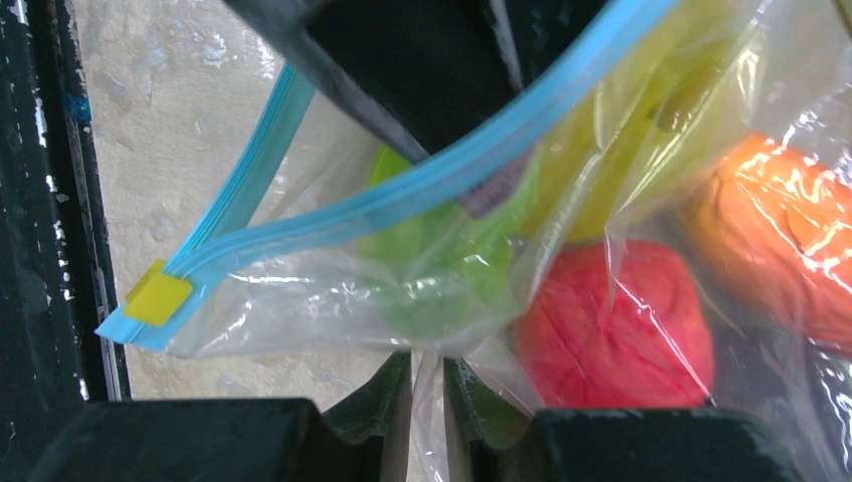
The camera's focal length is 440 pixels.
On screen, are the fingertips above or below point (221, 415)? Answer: above
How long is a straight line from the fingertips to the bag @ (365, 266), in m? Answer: approx. 0.05 meters
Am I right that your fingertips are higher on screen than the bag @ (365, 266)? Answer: no
